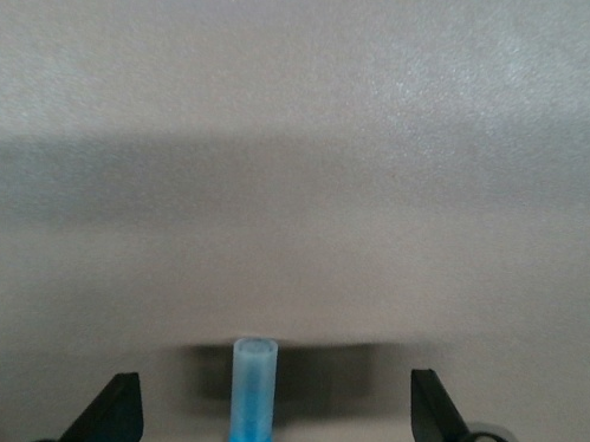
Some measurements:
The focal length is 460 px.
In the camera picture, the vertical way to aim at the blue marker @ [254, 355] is up.
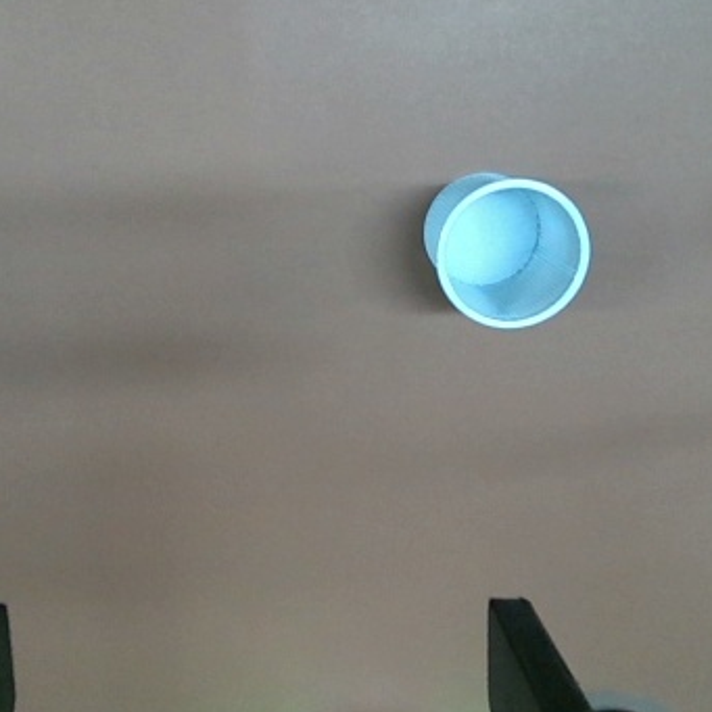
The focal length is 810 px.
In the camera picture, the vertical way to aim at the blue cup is up.
